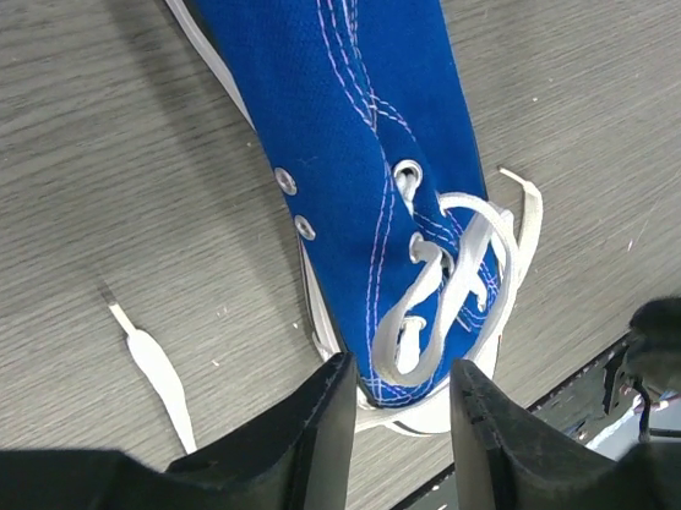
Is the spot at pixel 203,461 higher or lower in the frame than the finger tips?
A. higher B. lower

B.

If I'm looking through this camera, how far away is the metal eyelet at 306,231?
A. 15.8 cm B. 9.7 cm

A.

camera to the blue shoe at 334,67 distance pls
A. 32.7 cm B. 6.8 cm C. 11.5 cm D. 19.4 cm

C.

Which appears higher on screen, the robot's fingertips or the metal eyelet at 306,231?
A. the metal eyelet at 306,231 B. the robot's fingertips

A.

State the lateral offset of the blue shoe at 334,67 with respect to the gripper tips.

1.3 cm to the left.

